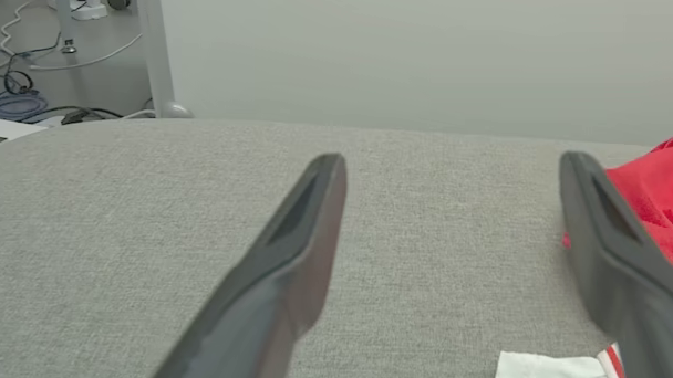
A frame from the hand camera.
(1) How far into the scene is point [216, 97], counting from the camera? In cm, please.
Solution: 75.3 centimeters
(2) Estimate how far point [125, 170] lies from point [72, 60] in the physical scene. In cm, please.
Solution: 130.4 centimeters
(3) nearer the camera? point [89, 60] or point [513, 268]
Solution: point [513, 268]
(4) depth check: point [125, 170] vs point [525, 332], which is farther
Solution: point [125, 170]
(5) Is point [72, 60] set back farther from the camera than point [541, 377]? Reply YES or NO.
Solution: YES
